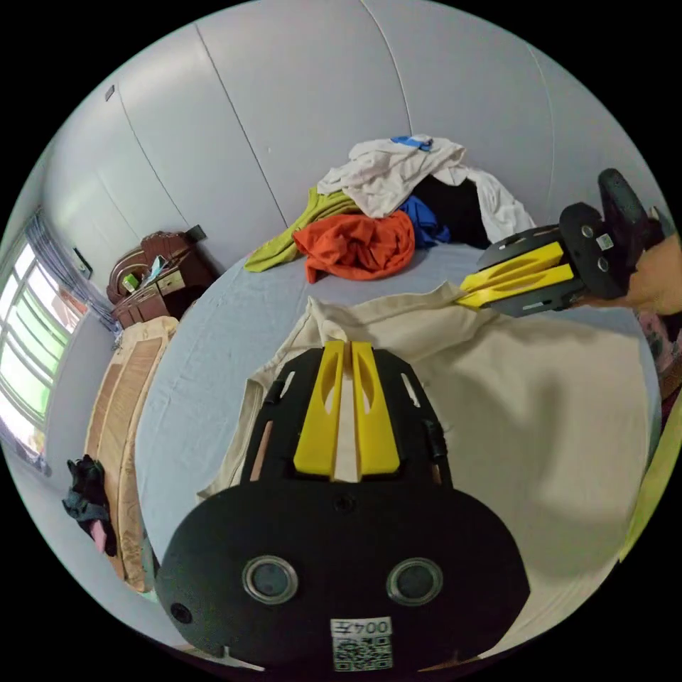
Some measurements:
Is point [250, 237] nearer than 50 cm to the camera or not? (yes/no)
No

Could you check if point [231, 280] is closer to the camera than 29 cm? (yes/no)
No

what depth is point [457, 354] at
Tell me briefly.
The camera depth at point [457, 354] is 28.0 cm.

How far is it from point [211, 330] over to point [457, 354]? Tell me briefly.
From point [211, 330] to point [457, 354] it is 58.8 cm.

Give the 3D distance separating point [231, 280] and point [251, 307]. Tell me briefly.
The 3D distance between point [231, 280] and point [251, 307] comes to 22.5 cm.

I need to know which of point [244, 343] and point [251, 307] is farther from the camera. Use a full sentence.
Checking point [244, 343] against point [251, 307], the farther from the camera turns out to be point [251, 307].

